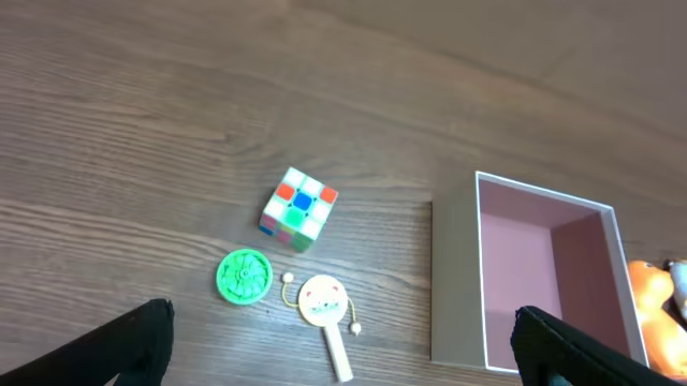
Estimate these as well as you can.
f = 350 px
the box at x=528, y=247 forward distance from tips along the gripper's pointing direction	12.6in
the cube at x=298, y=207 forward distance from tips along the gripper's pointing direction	8.8in
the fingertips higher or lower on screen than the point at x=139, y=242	Lower
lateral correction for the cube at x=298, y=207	Left
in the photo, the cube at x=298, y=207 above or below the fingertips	Above
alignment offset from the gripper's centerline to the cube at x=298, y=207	Left 1.7in / down 3.4in
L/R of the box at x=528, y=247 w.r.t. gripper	Right
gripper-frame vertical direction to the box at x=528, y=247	Down
